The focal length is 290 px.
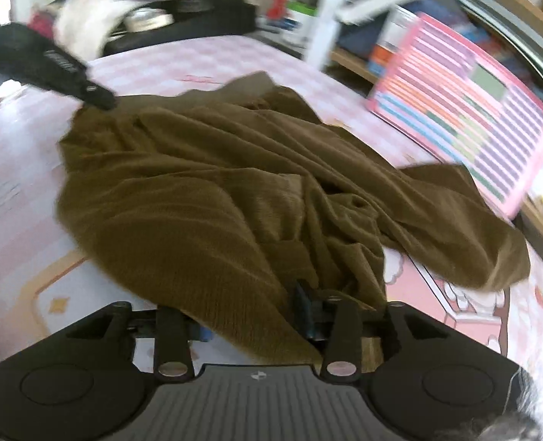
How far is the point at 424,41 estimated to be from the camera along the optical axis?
1.139ft

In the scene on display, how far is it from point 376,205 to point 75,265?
23.5 cm

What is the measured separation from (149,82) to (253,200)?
267mm

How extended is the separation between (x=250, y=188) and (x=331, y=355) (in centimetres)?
13.4

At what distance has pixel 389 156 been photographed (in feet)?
1.135

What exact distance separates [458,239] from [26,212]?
376 mm

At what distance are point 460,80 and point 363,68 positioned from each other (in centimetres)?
18.2

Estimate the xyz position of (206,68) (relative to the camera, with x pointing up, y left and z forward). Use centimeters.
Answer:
(23.0, 9.7, 38.1)

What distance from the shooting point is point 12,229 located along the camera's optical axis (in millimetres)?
156

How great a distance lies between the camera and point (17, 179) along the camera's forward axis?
18.3 centimetres

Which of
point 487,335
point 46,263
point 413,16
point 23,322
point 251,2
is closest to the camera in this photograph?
point 23,322

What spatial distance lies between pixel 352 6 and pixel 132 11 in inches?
16.32

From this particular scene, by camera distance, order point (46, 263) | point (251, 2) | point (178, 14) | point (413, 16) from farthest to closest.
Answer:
point (251, 2) > point (178, 14) > point (413, 16) > point (46, 263)

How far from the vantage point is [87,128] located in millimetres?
189

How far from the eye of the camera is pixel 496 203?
0.356 metres

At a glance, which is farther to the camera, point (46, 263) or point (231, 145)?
point (231, 145)

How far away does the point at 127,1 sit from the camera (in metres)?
0.388

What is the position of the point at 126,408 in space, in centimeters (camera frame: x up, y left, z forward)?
(-3.6, 2.7, 4.1)

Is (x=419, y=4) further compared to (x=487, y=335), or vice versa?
(x=419, y=4)

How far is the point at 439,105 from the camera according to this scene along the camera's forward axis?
14.42 inches

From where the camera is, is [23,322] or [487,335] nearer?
[23,322]

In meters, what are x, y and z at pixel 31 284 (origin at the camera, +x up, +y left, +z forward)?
(-0.044, 0.162, 0.140)

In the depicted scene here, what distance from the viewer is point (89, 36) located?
375 millimetres
